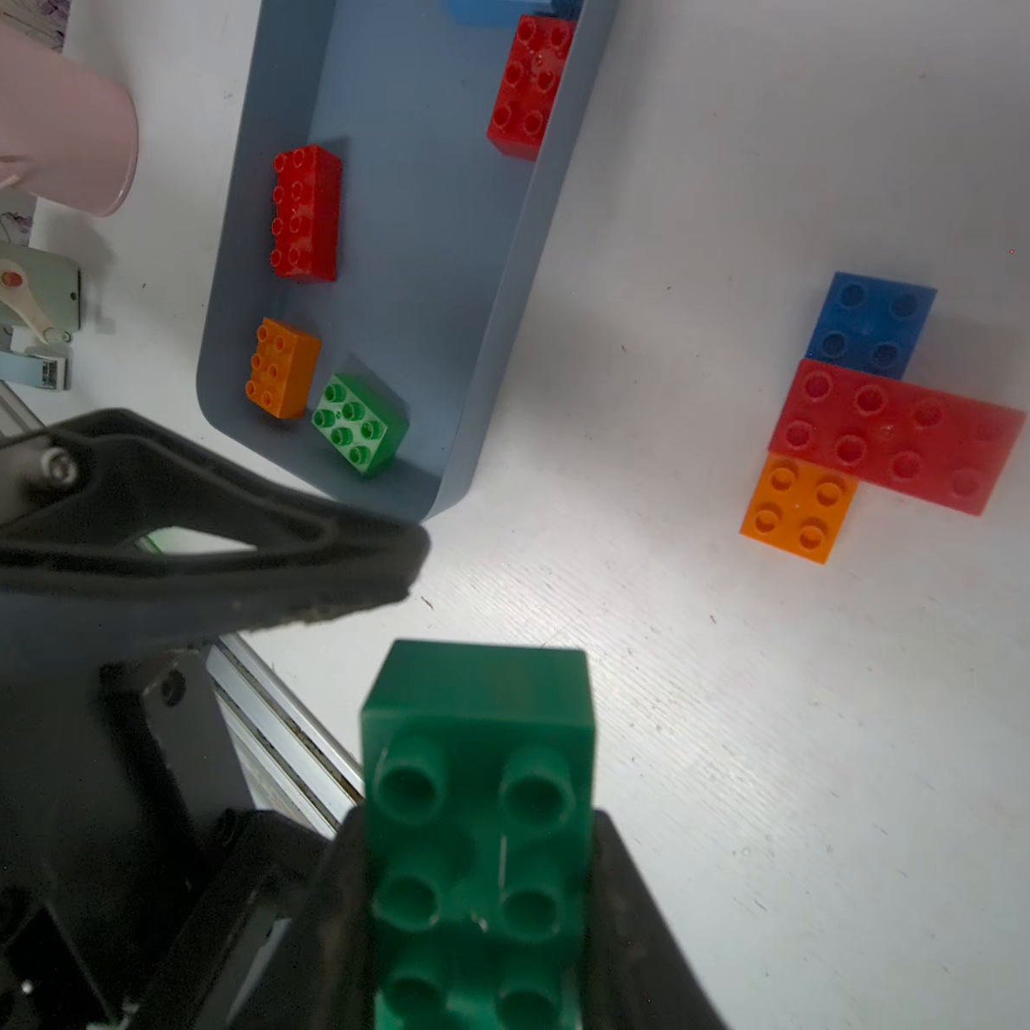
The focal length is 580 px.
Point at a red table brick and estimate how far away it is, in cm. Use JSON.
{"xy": [897, 438], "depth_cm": 18.8}
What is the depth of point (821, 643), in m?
0.236
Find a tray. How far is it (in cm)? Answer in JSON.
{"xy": [421, 223], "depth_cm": 30.9}
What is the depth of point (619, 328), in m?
0.265
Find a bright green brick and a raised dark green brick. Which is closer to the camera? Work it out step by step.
Bright green brick: at (360, 423), depth ≈ 31.5 cm
Raised dark green brick: at (478, 802), depth ≈ 7.7 cm
Comparison: 7.7 < 31.5
Closer: raised dark green brick
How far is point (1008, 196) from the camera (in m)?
0.197
